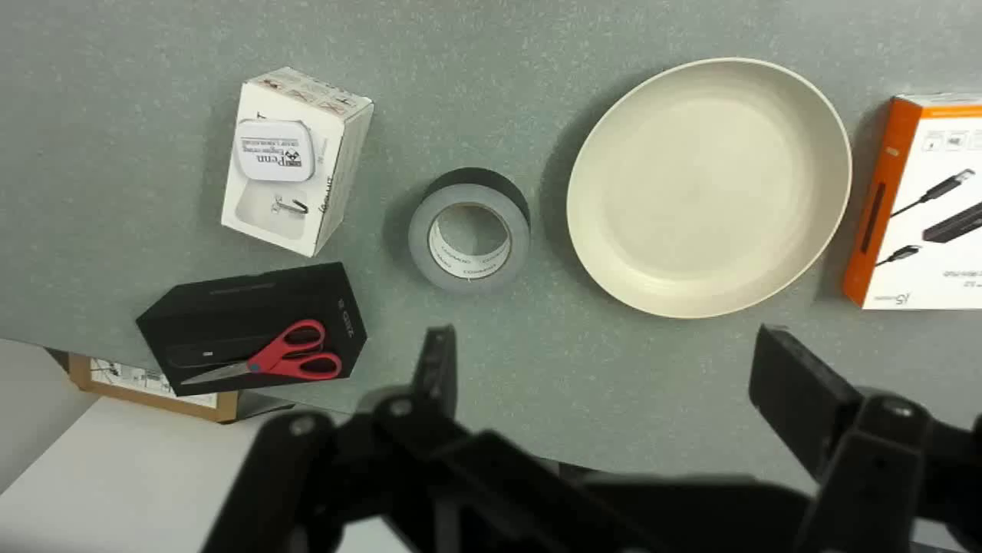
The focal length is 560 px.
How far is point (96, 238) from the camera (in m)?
0.624
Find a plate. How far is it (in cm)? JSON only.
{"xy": [710, 177], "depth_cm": 54.0}
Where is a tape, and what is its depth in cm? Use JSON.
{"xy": [472, 187], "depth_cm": 51.3}
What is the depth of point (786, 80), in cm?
47.0
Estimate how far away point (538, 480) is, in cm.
8.7
